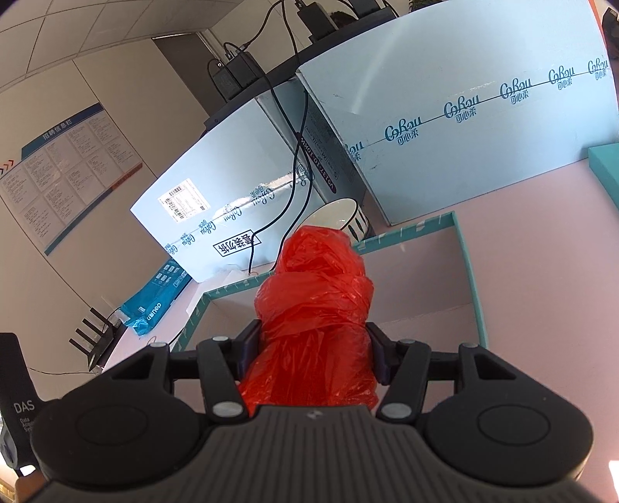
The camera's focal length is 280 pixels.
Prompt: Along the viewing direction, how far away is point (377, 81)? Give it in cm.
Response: Roughly 30.1 cm.

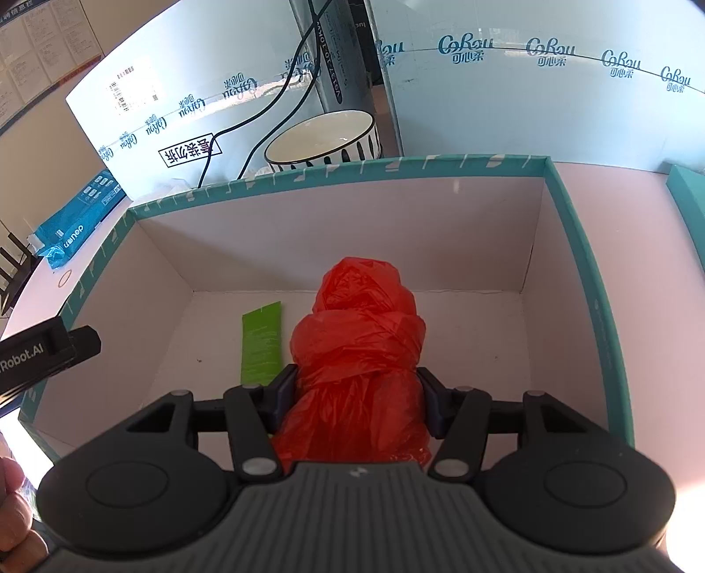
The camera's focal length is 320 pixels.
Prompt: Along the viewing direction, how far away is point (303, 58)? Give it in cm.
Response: Roughly 26.6 cm.

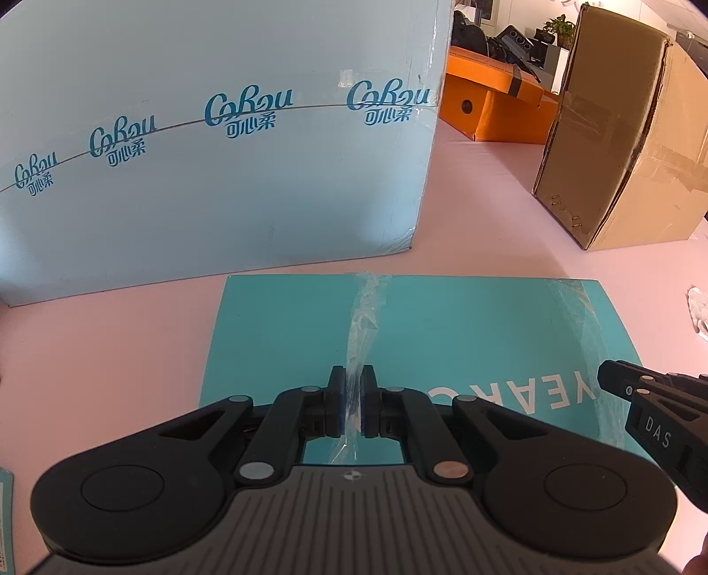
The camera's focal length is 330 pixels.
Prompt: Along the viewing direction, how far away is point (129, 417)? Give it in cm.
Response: Roughly 18.0 cm.

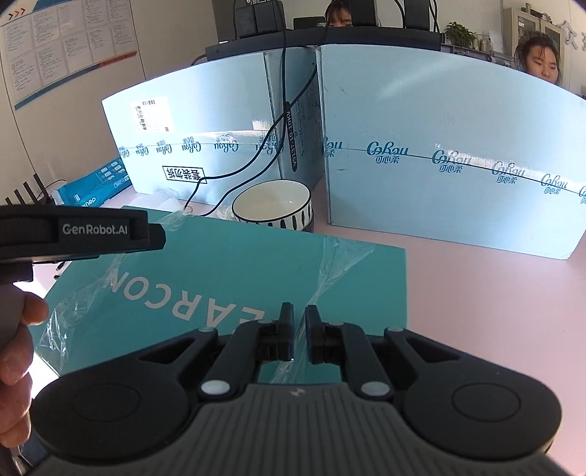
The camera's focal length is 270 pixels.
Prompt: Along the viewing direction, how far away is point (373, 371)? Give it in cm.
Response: Roughly 6.2 cm.

